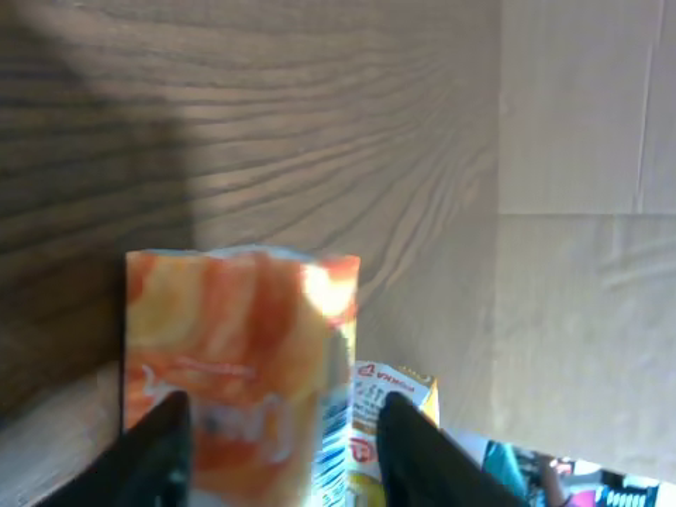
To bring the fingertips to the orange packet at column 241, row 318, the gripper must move 0.7 cm left, 2.2 cm up and 0.3 cm forward.
